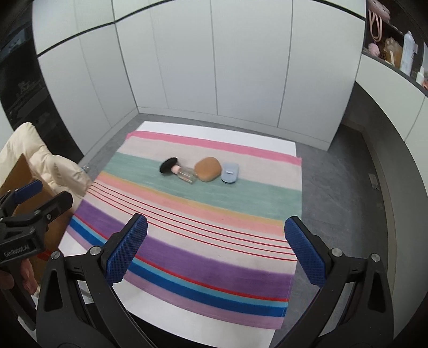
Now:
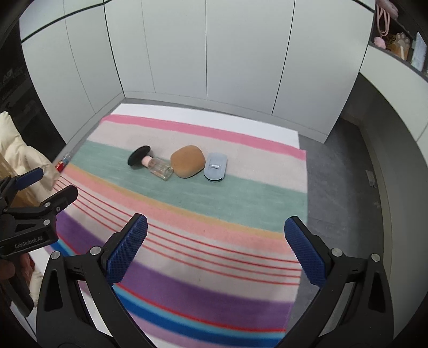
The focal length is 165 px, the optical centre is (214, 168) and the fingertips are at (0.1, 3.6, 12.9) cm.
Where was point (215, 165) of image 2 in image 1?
[229, 171]
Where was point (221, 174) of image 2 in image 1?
[234, 178]
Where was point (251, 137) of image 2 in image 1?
[258, 149]
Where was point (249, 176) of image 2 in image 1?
[256, 179]
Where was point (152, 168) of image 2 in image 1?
[180, 175]
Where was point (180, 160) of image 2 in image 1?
[202, 168]
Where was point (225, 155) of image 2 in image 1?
[237, 164]
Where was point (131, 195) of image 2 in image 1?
[164, 195]
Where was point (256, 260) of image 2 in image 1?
[262, 240]
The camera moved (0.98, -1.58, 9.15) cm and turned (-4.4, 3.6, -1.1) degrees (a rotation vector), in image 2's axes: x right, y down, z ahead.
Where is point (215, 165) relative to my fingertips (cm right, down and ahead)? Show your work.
In image 1: (229, 171)
Lens distortion: small
Corrected for the turn = (229, 171) rotated by (4.4, -3.6, 1.1) degrees = (219, 159)
Disparity in y = 159 − 165 = -6 px, too small to triangulate
Depth ≈ 29.2 cm
Right of the camera = (x − centre x) × depth ÷ focal length = (215 − 214) × 29.2 ÷ 165 = 0.2 cm
Down from the camera = (y − centre y) × depth ÷ focal length = (165 − 168) × 29.2 ÷ 165 = -0.5 cm
Offset = (right, down, depth) − fingertips = (0.2, -0.5, 29.2) − (0.1, 3.6, 12.9) = (0.1, -4.1, 16.3) cm
Would the fingertips close on that exact spot? no
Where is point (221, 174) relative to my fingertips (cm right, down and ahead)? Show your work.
In image 1: (234, 178)
Lens distortion: small
Corrected for the turn = (234, 178) rotated by (4.4, -3.6, 1.1) degrees = (223, 166)
Disparity in y = 166 − 174 = -8 px, too small to triangulate
Depth ≈ 28.3 cm
Right of the camera = (x − centre x) × depth ÷ focal length = (221 − 214) × 28.3 ÷ 165 = 1.2 cm
Down from the camera = (y − centre y) × depth ÷ focal length = (174 − 168) × 28.3 ÷ 165 = 1.0 cm
Offset = (right, down, depth) − fingertips = (1.2, 1.0, 28.3) − (0.1, 3.6, 12.9) = (1.1, -2.6, 15.4) cm
Would the fingertips close on that exact spot? no
